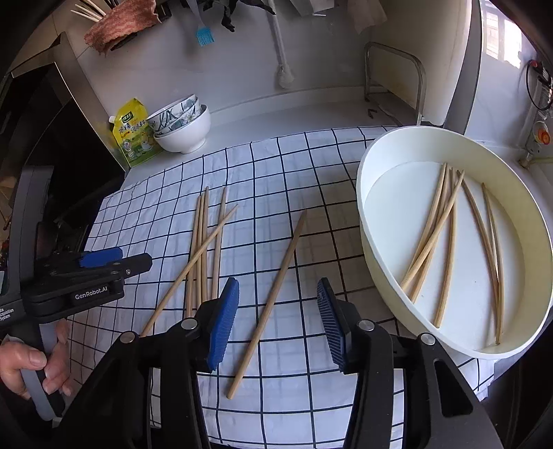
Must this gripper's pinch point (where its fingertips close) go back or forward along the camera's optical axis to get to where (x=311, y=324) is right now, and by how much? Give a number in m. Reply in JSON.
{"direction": "forward", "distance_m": 0.067}

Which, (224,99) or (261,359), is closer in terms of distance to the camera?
(261,359)

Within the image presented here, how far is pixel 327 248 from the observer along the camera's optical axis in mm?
238

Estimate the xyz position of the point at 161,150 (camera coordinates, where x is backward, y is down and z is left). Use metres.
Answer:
(-0.470, -0.226, 0.308)

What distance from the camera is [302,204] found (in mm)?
278

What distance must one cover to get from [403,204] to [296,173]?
163 millimetres

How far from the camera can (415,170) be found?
0.24m

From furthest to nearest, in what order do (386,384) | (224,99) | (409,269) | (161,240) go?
(224,99)
(161,240)
(409,269)
(386,384)

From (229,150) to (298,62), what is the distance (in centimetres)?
26.9

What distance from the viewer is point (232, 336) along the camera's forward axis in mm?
204

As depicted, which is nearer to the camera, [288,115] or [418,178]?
[418,178]

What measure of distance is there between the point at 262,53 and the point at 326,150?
0.927 feet

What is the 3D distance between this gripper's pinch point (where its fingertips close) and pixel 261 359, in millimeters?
105

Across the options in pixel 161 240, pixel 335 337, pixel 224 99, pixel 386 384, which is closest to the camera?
pixel 386 384

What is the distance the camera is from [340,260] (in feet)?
0.74

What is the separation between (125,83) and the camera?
12.44 inches

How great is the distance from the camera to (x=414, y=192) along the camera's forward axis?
0.22m

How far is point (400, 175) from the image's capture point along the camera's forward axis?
0.24m

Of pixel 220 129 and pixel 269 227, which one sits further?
pixel 220 129

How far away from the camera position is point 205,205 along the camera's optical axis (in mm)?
308

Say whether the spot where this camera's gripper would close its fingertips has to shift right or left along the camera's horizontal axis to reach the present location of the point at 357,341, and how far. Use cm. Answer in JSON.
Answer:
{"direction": "right", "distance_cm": 3.0}

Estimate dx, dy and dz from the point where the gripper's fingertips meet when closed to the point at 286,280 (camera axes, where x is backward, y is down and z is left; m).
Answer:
(-0.098, 0.012, -0.009)

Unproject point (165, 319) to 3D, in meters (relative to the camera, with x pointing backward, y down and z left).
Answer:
(-0.225, 0.106, 0.141)

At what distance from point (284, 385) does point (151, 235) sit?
296mm

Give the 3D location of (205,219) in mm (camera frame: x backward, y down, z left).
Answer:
(-293, -23, 103)

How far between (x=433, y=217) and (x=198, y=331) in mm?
248

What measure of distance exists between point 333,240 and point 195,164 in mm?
283
